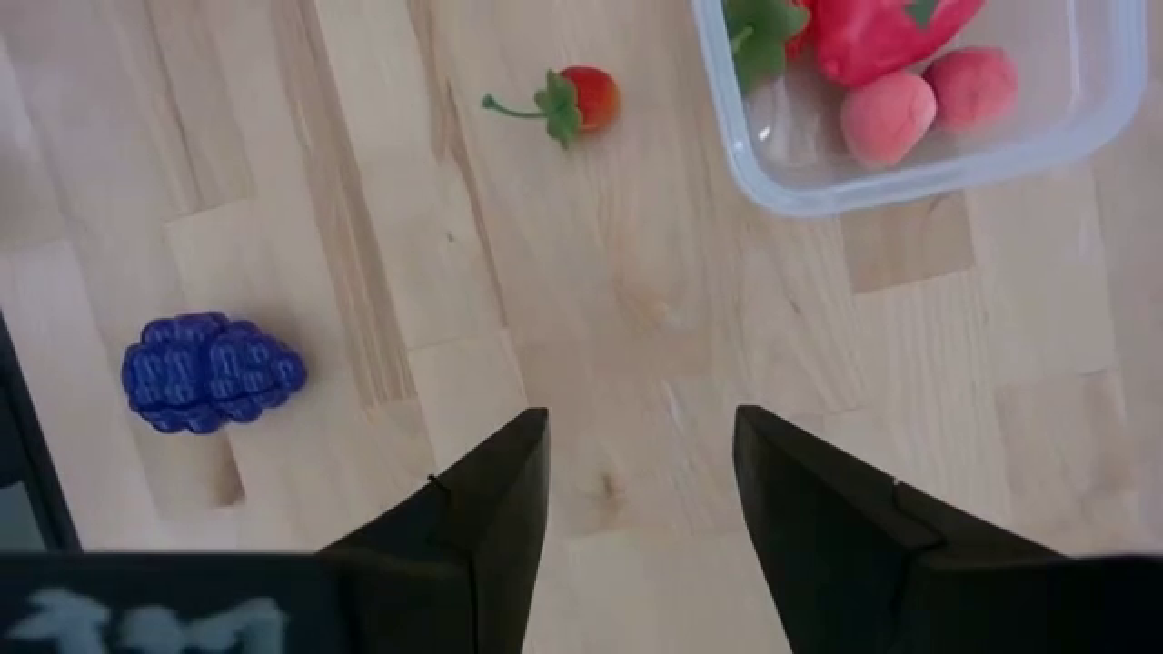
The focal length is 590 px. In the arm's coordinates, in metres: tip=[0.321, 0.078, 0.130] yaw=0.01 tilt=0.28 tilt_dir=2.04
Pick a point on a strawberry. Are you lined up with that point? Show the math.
Strawberry: at (580, 97)
Going straight down, the gripper lands at: (649, 339)
Gap right in the picture ≈ -0.026 m
Gap up in the picture ≈ 0.093 m
Picture right, in the arm's axes = (cos(yaw), sin(yaw)) = (cos(0.01), sin(0.01)) = (1.000, 0.010)
Picture up, in the arm's axes = (-sin(yaw), cos(yaw)) = (-0.010, 1.000)
Move = gap right × picture right + gap up × picture up = -0.026 × (1.000, 0.010) + 0.093 × (-0.010, 1.000) = (-0.027, 0.093) m
New position = tip + move = (0.321, 0.078) + (-0.027, 0.093) = (0.294, 0.171) m
Length of the move = √((-0.027)² + 0.093²) = 0.097 m
Lined up (within 0.02 m)? 0.097 ≥ 0.02, so no
